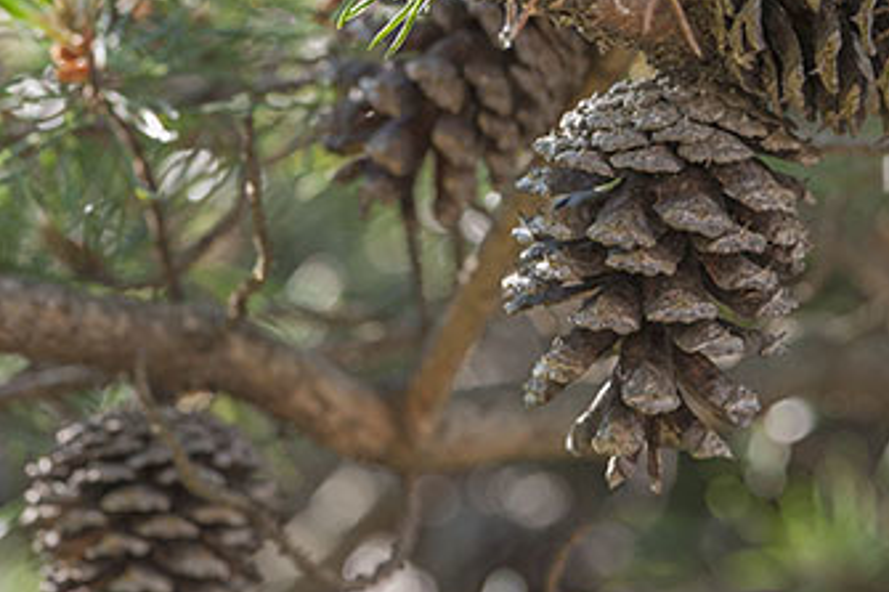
What margin of depth does the pine tree branch at pixel x=54, y=327 have over the brown pine cone at pixel x=662, y=261 in m? Reply in plain English. Answer: The pine tree branch at pixel x=54, y=327 sits 0.065 m further back.
i need the depth for the thin twig at pixel x=465, y=314
Report lengths in m. Reply in plain English. Answer: I'd estimate 0.413 m.
Nearer to camera: the point at x=731, y=296, or the point at x=524, y=70? Reply in plain English. Answer: It's the point at x=731, y=296.
camera to the bare twig at pixel x=277, y=518 distance pls
Report lengths in m. Reply in plain English. Answer: Close to 0.422 m.
Please report the distance between the lens and the point at x=683, y=242. Report lengths in m. Reply in plain English. Answer: Roughly 0.350 m from the viewpoint.
For this image, determine the depth of the point at x=696, y=213. Report lengths in m. Reply in plain English. Answer: 0.346 m.
